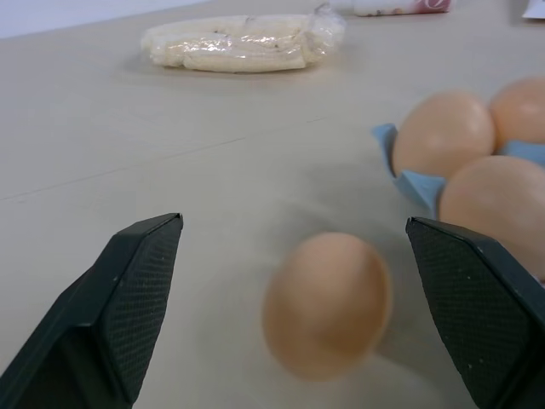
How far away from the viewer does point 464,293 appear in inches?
2.85

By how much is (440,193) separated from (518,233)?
35 mm

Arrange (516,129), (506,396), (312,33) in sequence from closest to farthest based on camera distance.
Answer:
(506,396) → (516,129) → (312,33)

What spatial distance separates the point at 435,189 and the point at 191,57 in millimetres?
270

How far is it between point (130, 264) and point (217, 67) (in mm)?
298

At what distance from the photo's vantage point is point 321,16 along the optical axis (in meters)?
0.305

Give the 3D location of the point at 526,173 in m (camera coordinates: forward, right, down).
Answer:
(0.107, 0.082, -0.011)

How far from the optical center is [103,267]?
0.214 feet

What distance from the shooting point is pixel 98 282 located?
6.2 centimetres

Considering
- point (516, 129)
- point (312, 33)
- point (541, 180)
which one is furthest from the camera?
point (312, 33)

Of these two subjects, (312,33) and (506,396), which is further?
(312,33)

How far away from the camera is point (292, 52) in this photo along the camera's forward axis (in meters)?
0.303

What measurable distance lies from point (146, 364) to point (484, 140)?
0.155m

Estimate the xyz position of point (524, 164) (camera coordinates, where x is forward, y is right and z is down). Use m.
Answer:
(0.112, 0.085, -0.014)

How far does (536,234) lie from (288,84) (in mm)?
243

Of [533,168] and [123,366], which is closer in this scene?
[123,366]

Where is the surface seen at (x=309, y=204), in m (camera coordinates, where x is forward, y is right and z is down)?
(0.179, 0.020, 0.000)

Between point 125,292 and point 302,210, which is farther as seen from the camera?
point 302,210

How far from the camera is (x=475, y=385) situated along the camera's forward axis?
68 mm

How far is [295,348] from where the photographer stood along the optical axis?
0.104 m

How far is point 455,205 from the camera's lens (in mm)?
118

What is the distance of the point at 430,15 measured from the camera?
0.395 meters

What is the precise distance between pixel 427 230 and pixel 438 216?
0.041 meters
